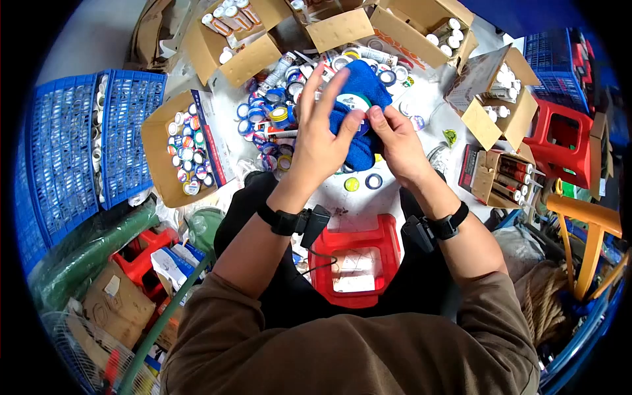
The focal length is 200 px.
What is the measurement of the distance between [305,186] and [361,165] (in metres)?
0.09

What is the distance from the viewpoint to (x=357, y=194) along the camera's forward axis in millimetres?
885

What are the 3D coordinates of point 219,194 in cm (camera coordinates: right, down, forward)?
(-56.4, -0.4, 96.0)

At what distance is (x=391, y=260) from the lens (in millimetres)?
699

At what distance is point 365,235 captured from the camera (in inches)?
37.09

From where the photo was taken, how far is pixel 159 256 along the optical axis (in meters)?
0.77

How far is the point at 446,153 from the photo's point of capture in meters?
0.76

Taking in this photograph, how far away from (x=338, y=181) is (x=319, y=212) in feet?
1.85

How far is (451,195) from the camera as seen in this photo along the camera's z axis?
26.1 centimetres

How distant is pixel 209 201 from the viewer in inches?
37.87

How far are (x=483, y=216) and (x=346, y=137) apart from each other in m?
1.13

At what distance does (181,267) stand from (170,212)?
328 millimetres

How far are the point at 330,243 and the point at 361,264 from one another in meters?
0.35

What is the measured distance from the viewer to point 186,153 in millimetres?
799

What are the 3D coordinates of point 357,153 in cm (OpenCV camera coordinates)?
(4.7, -6.2, 30.3)

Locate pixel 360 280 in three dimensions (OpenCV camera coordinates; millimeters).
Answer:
(194, 500, 1097)

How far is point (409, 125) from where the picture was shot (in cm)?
26.2
